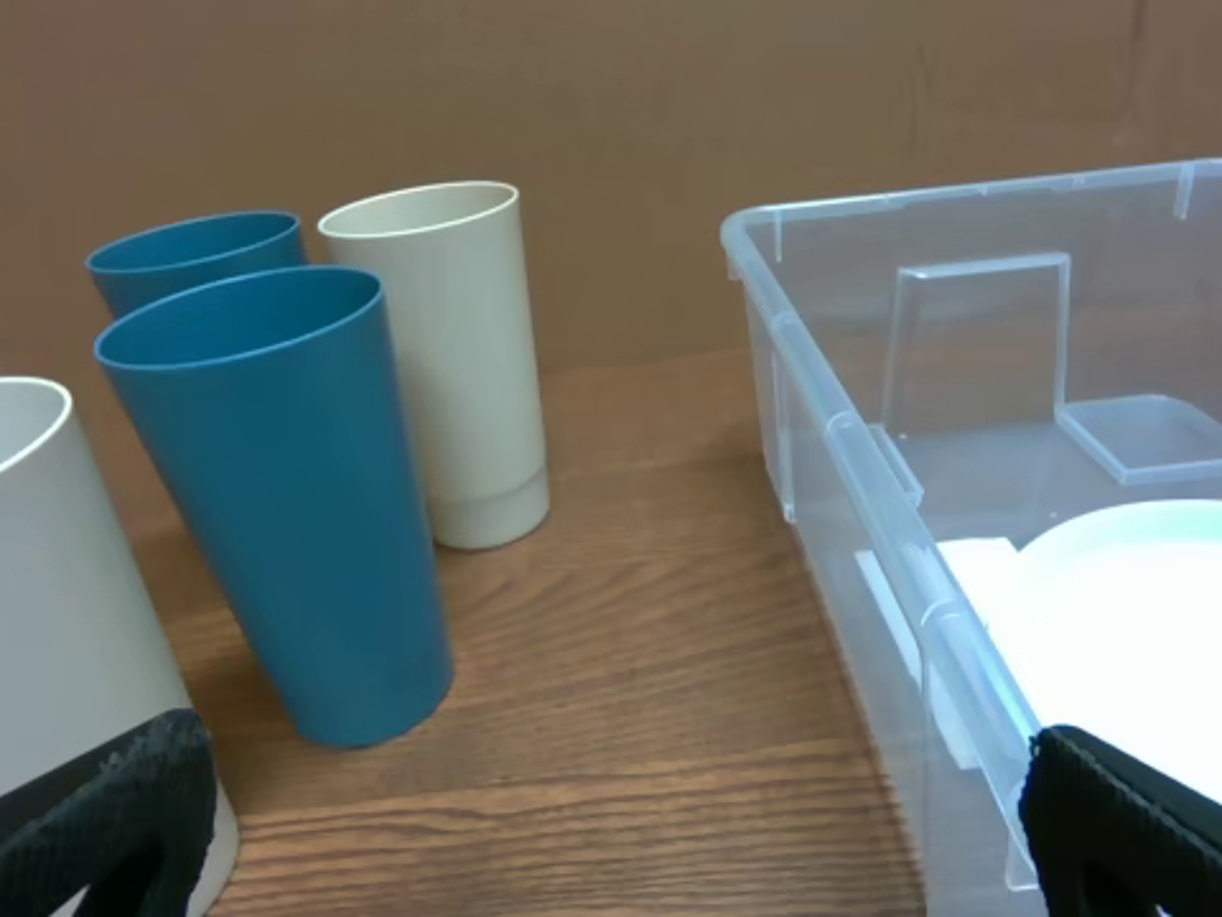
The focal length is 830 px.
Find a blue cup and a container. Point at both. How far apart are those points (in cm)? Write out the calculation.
Blue cup: at (248, 365), depth ≈ 23.1 cm
Container: at (1022, 373), depth ≈ 46.4 cm
Gap in the image plane ≈ 32.9 cm
Depth gap = 46.4 - 23.1 = 23.3 cm
Total distance = sqrt(gap in the image plane^2 + depth gap^2) = sqrt(32.9^2 + 23.3^2) = 40.3 cm
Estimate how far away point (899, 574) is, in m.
0.176
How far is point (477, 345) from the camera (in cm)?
36.6
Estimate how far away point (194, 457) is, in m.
0.244
